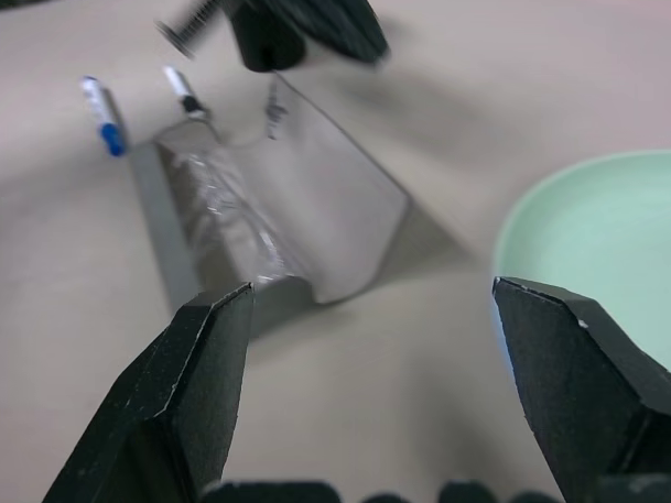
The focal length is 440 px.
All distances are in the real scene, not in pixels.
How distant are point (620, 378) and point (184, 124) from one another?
11.11 inches

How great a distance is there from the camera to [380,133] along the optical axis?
0.266 meters

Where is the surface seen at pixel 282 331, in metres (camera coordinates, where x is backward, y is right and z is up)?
(-0.175, -0.021, -0.032)

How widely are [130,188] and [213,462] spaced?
21.8cm

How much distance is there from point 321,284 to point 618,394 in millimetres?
139

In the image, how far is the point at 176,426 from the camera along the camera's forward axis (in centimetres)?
6.0

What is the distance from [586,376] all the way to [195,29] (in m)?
0.210

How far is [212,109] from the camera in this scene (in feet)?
1.007

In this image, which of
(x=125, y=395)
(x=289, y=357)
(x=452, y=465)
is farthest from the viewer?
(x=289, y=357)

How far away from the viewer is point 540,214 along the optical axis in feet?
0.695

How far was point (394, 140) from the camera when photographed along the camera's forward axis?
0.261 metres

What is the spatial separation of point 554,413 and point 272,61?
30.0cm

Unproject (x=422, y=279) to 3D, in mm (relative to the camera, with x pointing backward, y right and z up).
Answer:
(-192, 38, -12)

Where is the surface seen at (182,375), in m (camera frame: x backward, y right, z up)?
(-0.064, -0.023, -0.019)

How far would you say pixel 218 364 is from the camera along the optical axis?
76 mm

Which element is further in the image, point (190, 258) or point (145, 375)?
point (190, 258)

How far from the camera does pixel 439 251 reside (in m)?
0.201

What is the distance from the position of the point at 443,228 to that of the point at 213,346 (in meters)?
0.157

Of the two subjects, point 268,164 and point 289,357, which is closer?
point 289,357

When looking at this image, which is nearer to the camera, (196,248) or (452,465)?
(452,465)

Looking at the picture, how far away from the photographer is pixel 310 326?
176 millimetres

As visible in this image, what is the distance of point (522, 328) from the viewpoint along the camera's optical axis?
3.59 inches

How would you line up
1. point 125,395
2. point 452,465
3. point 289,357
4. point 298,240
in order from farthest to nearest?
point 298,240 → point 289,357 → point 452,465 → point 125,395
